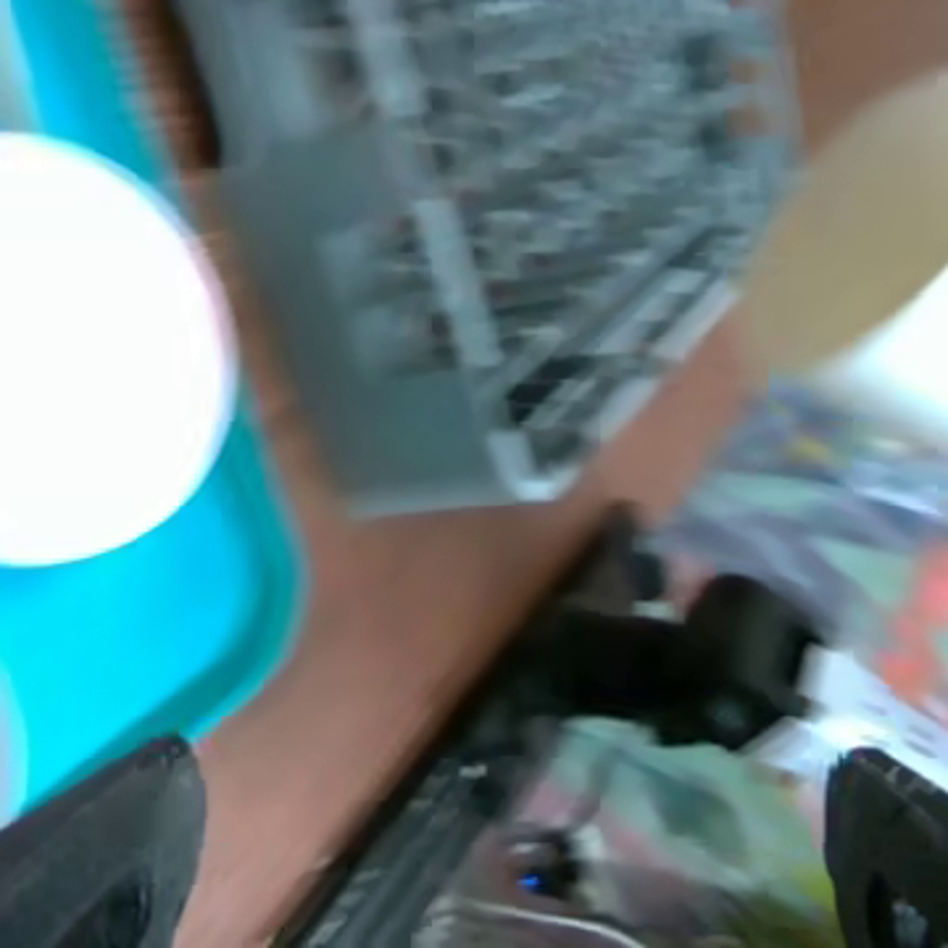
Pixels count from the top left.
sideways move to the white bowl near (9,338): Left: 16.2 cm.
jaw tips to the white bowl near (9,338) forward along the approach axis: 19.1 cm.
